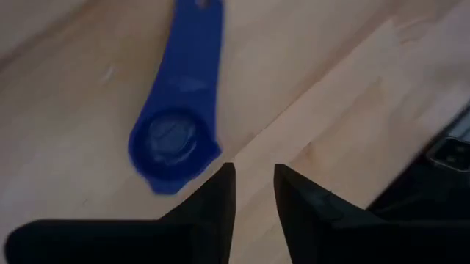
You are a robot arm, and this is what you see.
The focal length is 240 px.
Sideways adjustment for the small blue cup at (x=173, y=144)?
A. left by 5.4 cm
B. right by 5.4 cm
A

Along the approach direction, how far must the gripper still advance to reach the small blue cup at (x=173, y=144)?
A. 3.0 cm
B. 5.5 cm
B

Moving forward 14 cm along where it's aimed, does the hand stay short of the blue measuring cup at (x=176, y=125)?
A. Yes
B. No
B

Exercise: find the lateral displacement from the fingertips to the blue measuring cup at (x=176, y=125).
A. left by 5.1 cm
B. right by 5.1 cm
A

